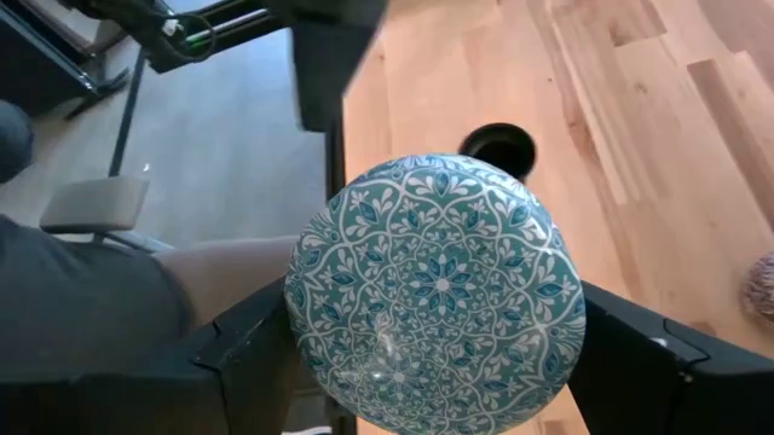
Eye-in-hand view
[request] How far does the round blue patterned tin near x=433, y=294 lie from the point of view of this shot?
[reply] 7.8 centimeters
